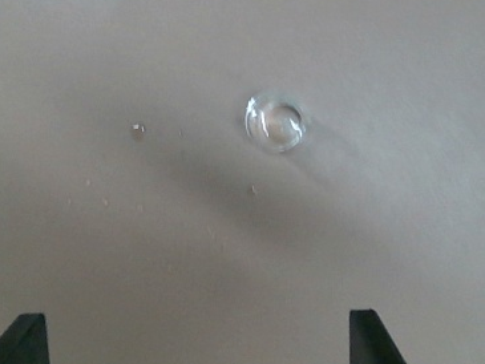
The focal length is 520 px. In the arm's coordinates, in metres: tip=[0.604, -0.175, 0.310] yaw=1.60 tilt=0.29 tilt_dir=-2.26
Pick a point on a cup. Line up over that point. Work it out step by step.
Cup: at (274, 124)
Spot straight below the gripper: (297, 219)
Gap right in the image: about -0.020 m
Gap up in the image: about 0.090 m
Image right, in the arm's axes = (cos(yaw), sin(yaw)) = (cos(1.60), sin(1.60)) = (-0.029, 1.000)
Image up, in the arm's axes = (-sin(yaw), cos(yaw)) = (-1.000, -0.029)
Move = gap right * image right + gap up * image up = -0.020 * (-0.029, 1.000) + 0.090 * (-1.000, -0.029) = (-0.089, -0.023) m
Goal = tip + move = (0.604, -0.175) + (-0.089, -0.023) = (0.515, -0.198) m
Length of the move = sqrt((-0.089)^2 + (-0.023)^2) = 0.092 m
Lined up already (within 0.02 m)? 0.092 >= 0.02, so no
